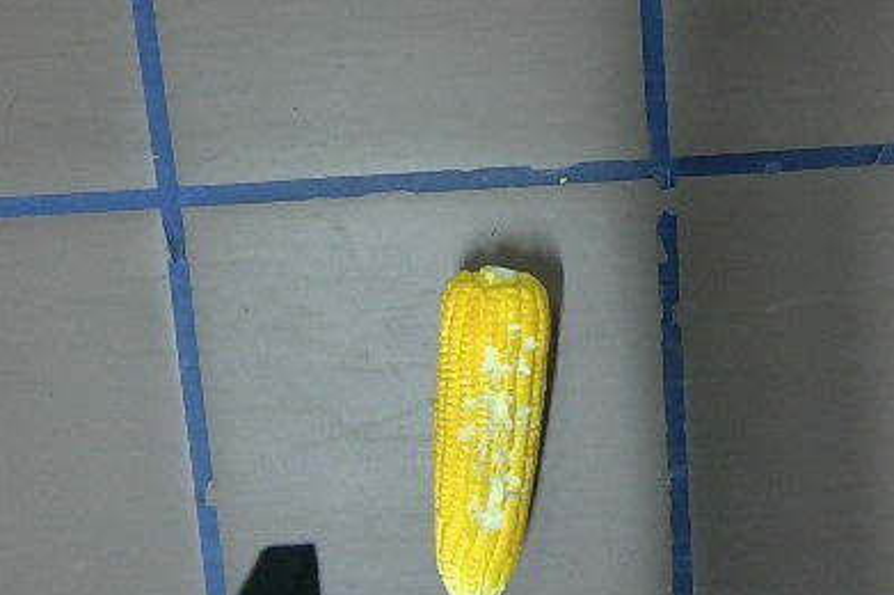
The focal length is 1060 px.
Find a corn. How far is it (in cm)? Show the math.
Pixel: (492, 312)
Opposite edges: (435, 447), (537, 454)
Size in pixels = sqrt((537 - 435)^2 + (454 - 447)^2) = 102 px
Real size ≈ 4.8 cm
Depth = focal length * real size / size in pixels = 1060 * 4.8 / 102 = 49.9 cm
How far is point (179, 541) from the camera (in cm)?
53.7
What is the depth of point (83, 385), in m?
0.523
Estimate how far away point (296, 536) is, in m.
0.536
